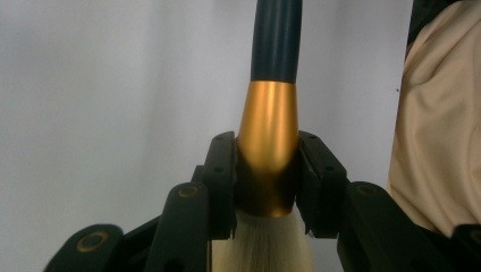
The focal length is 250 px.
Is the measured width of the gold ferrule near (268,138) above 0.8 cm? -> yes
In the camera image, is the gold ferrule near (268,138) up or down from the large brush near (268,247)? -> up
